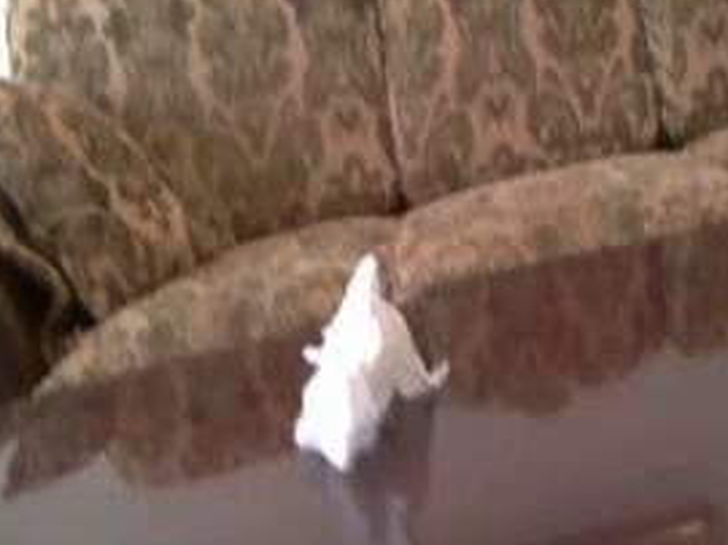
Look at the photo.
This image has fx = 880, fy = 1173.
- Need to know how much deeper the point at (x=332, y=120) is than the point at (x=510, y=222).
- 0.49 meters
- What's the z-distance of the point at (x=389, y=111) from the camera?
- 1.74 meters
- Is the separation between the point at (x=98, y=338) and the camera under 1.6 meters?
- yes
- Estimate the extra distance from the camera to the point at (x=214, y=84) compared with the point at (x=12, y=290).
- 0.44 meters
